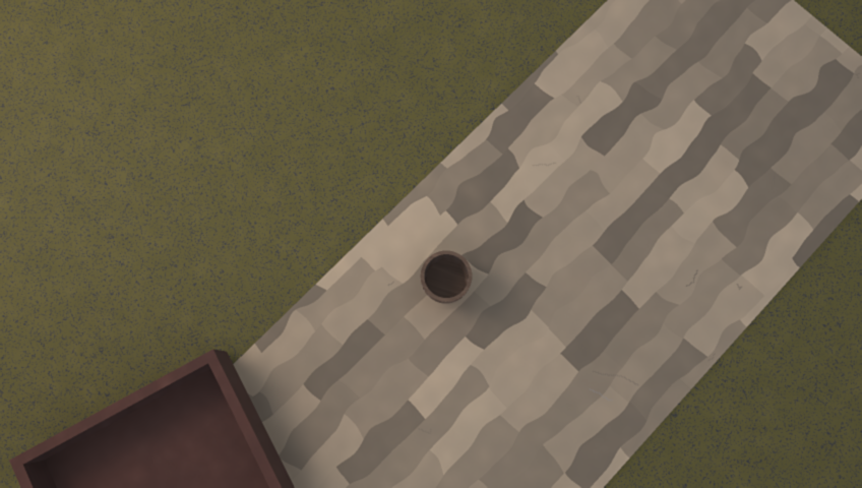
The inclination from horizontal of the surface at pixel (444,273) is 0°.
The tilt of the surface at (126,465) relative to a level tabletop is 0°.
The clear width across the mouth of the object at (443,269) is 1.0 inches.
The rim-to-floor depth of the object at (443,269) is 0.7 inches.
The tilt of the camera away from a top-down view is 11°.
